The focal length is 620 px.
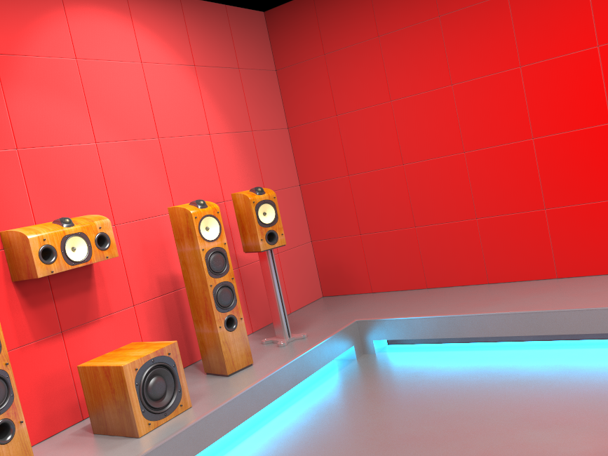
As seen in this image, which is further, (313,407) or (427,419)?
(313,407)

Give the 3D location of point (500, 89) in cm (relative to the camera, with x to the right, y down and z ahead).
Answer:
(138, -97, 432)

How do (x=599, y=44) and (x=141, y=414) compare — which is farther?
(x=599, y=44)

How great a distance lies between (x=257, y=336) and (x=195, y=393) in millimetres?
1090

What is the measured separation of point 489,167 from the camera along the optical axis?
176 inches

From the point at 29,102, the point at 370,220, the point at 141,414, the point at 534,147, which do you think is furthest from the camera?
the point at 370,220

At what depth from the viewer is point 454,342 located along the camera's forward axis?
4209mm

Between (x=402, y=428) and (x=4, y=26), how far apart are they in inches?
116

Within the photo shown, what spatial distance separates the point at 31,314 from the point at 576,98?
3556mm

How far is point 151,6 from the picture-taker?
423 cm

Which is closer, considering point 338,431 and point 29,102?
point 338,431

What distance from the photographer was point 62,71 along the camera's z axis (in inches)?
142

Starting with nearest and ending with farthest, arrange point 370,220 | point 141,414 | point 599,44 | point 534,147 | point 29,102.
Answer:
point 141,414
point 29,102
point 599,44
point 534,147
point 370,220

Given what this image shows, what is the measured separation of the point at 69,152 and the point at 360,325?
220 centimetres

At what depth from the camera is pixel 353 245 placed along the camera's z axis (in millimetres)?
5212

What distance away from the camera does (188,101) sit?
4.42m

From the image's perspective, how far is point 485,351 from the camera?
3905 millimetres

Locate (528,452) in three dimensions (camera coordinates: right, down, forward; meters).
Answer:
(0.93, 0.93, 2.54)

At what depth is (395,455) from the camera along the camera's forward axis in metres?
2.78

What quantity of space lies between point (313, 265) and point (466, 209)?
1.47 metres

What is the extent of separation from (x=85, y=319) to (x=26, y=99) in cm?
124

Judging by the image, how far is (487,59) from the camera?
14.2 ft

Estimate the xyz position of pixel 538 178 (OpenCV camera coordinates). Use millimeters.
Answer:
(1635, -345, 4288)
